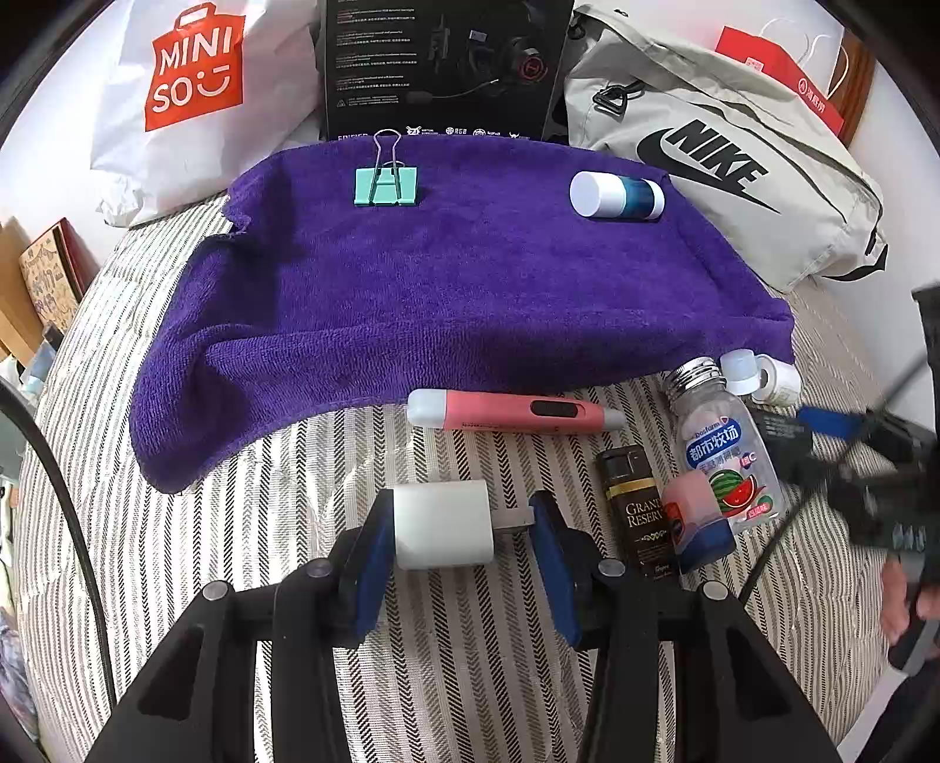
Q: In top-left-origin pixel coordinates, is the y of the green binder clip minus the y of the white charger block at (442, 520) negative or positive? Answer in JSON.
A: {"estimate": "negative"}
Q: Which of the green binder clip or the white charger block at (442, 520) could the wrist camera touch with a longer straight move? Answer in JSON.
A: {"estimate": "the green binder clip"}
